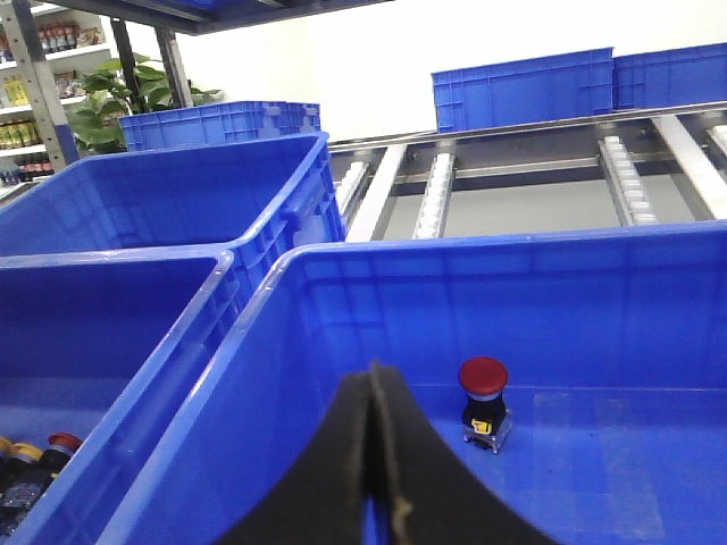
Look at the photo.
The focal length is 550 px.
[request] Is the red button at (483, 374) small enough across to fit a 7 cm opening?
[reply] Yes.
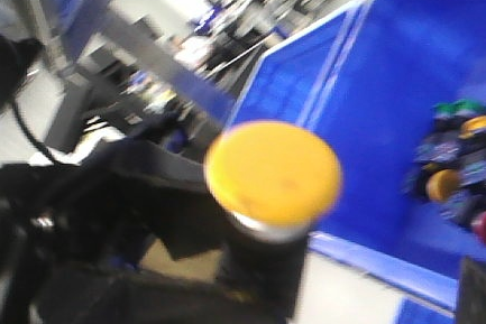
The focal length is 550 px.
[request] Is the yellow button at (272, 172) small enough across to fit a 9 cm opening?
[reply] Yes.
